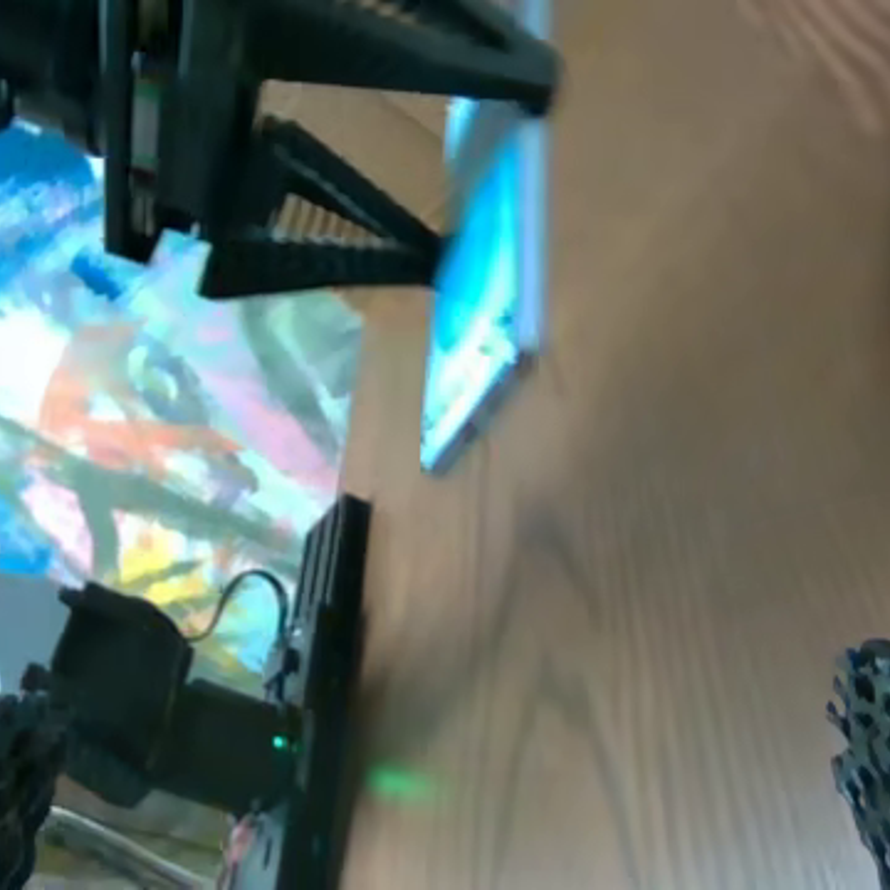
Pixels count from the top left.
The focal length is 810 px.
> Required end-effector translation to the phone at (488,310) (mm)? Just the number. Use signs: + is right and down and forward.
+17, -21, +111
